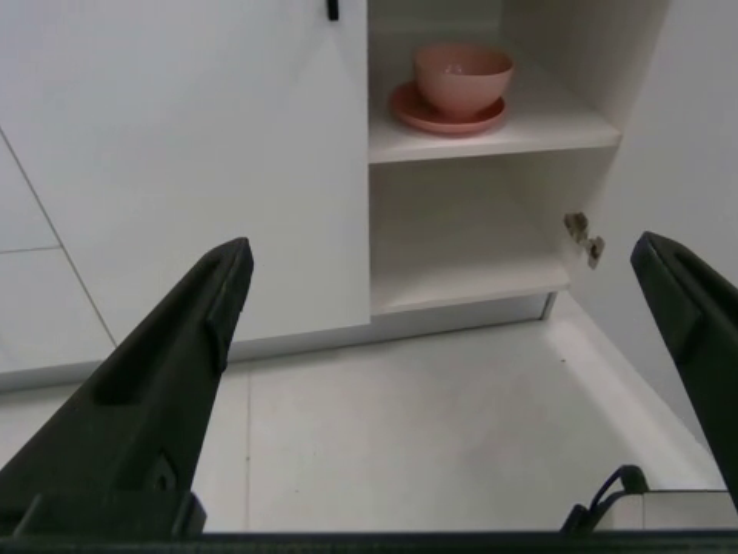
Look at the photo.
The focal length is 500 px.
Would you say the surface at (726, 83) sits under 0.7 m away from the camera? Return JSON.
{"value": true}
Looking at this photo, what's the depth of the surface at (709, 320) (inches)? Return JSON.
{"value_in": 3.7}
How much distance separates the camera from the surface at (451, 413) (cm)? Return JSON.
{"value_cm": 80.5}
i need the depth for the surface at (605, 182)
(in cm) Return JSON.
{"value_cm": 73.7}
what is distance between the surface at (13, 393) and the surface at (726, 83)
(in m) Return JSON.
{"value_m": 1.098}
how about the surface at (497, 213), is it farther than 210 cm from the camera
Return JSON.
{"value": false}
